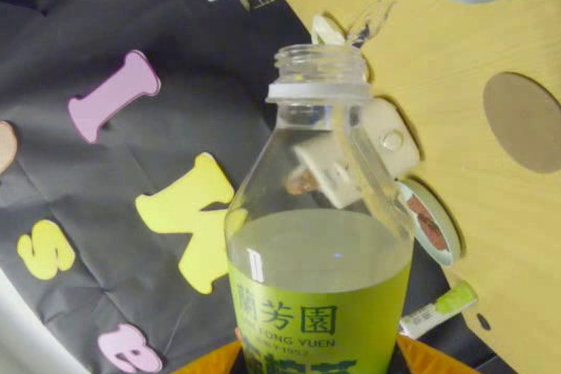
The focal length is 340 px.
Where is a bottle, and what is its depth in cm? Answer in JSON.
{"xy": [316, 216], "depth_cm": 9.3}
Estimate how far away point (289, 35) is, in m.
0.756
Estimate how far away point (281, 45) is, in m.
0.763
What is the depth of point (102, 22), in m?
0.707
